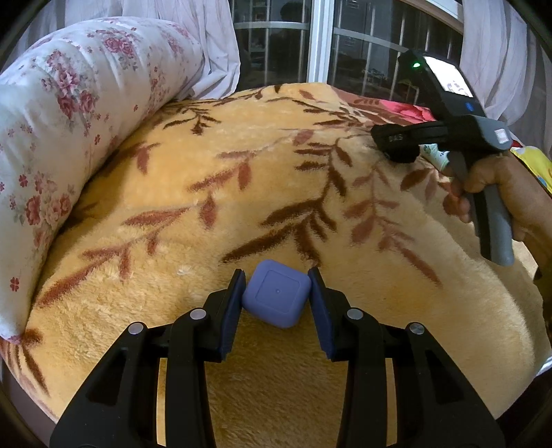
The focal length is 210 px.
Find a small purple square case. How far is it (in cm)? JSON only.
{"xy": [275, 296], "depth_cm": 9.7}
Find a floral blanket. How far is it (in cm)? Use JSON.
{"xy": [278, 173], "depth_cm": 21.8}
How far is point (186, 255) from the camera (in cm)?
13.6
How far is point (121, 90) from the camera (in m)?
0.17
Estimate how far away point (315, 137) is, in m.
0.29
